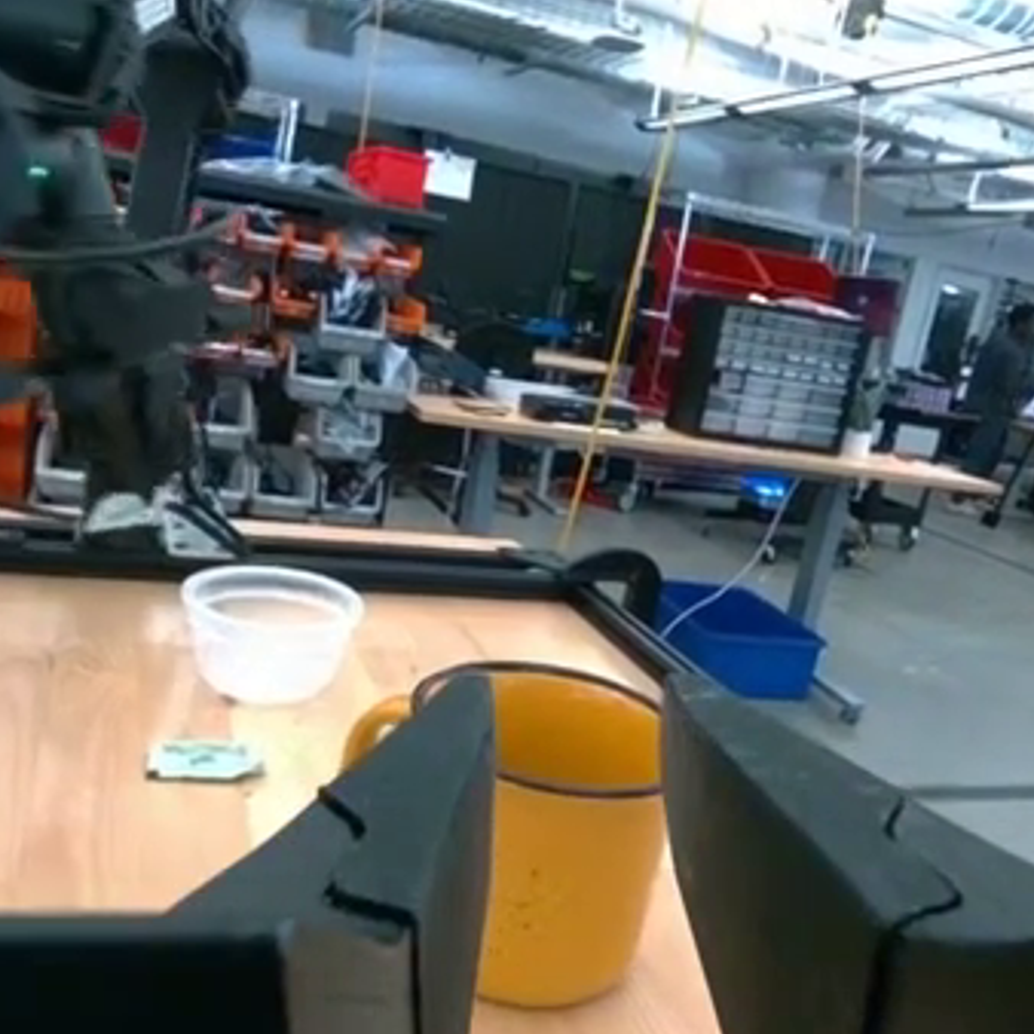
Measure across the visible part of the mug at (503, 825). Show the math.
Physical size ~ 13.2 cm
Opposite edges: (503, 665), (503, 1001)
Size in pixels = 1001 - 665 = 336 px
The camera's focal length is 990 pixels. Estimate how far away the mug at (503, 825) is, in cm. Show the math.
Depth = focal length * physical size / size in pixels = 990 * 13.2 / 336 = 38.9 cm
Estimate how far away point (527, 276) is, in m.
4.873
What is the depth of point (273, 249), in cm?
224.3
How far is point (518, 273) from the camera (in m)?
4.854
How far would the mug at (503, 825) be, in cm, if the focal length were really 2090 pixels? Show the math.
Depth = focal length * physical size / size in pixels = 2090 * 13.2 / 336 = 82.1 cm
